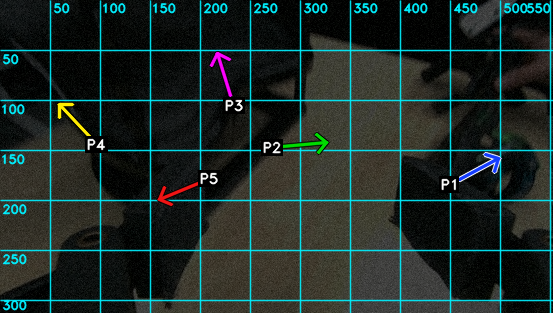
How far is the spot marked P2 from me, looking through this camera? 40.3 cm
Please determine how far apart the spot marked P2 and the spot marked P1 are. 19.2 cm
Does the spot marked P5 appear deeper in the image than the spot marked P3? no
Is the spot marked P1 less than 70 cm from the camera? yes
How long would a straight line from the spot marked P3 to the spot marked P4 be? 15.9 cm
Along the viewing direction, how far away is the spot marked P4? 22.6 cm
